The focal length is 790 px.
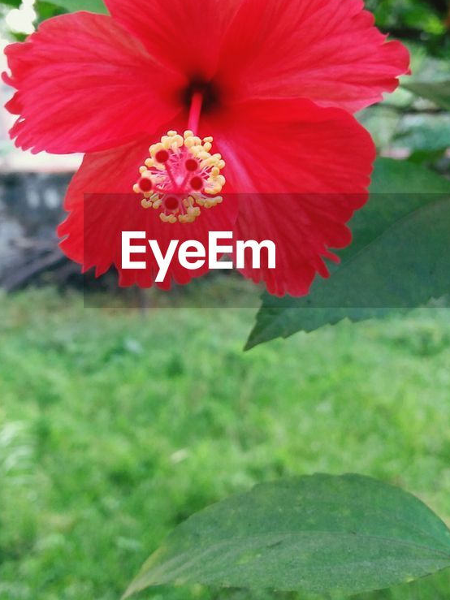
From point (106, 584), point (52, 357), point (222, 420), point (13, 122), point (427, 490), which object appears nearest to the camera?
point (13, 122)

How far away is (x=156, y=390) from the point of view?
2.52m

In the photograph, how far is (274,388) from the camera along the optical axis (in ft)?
8.32

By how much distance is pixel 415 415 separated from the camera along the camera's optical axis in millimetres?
2267

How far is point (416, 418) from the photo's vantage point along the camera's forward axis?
2.24 metres

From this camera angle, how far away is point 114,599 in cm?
153

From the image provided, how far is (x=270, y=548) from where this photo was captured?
23 centimetres

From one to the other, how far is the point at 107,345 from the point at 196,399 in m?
0.71

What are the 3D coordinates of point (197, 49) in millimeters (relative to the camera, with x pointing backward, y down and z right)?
(-196, -63, -7)

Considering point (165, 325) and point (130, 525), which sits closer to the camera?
point (130, 525)

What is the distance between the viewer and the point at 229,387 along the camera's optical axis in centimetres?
255

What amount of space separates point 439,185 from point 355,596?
4.50ft

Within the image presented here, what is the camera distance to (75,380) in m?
2.68

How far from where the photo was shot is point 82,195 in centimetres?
20

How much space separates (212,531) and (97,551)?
4.96 feet

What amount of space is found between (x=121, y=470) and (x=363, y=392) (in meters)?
0.82

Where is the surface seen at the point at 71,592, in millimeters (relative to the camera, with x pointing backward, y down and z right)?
(-1520, 550, -289)

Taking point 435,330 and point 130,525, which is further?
point 435,330

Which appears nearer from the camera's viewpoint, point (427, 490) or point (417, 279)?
point (417, 279)

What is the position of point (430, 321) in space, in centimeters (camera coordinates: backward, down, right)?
(-338, 9, 86)

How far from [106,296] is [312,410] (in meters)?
1.86

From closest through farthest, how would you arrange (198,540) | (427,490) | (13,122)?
(13,122)
(198,540)
(427,490)

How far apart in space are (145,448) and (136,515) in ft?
1.03
